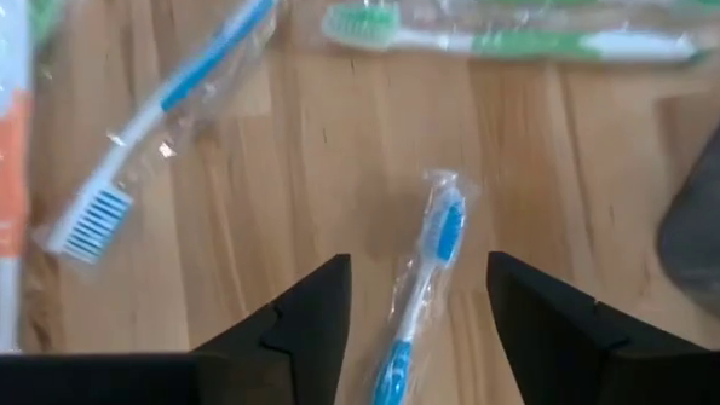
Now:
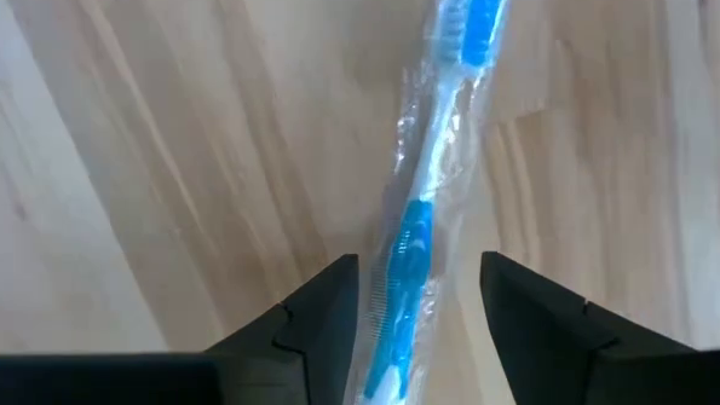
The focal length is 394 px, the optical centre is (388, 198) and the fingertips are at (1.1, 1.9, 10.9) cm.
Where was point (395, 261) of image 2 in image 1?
[381, 385]
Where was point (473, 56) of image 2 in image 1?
[443, 254]
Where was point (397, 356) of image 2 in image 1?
out of view
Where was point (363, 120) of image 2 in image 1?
[371, 283]
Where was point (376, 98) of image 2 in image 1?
[381, 269]
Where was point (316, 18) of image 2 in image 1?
[350, 221]
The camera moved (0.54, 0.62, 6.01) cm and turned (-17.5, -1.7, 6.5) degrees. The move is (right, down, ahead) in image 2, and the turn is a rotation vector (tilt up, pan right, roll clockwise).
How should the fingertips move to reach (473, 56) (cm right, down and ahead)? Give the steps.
Match in image 1: (443, 254)
Lens distortion: small
With the camera's turn undone = (443, 254) rotated by (17.5, 1.7, -6.5) degrees = (455, 126)
Parallax in y = 126 - 56 = 70 px
Pixels from centre = 126 - 198 = -72 px
Depth = (focal length * move down - pixels from centre * move ahead) / parallax = (394 * 0.62 - (-72) * 6.01) / 70 = (244.28 - (-432.72)) / 70 = 677 / 70 = 9.7 cm
Right of the camera = (x - centre x) * depth / focal length = (473 - 388) * 9.7 / 394 = 2.1 cm
Down from the camera = (y - centre y) * depth / focal length = (56 - 198) * 9.7 / 394 = -3.5 cm
From the fingertips = (right, down, depth) - fingertips = (2.1, -3.5, 9.7) - (1.1, 1.9, 10.9) = (1.0, -5.4, -1.2) cm
Between the fingers? no
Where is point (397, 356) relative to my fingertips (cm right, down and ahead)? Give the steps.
Match in image 1: out of view, so can't triangulate
Estimated depth: about 11.2 cm
Right of the camera = (x - centre x) * depth / focal length = (397 - 388) * 11.2 / 394 = 0.3 cm
Down from the camera = (y - centre y) * depth / focal length = (356 - 198) * 11.2 / 394 = 4.5 cm
From the fingertips = (right, down, depth) - fingertips = (0.3, 4.5, 11.2) - (1.1, 1.9, 10.9) = (-0.8, 2.6, 0.3) cm
Between the fingers? no
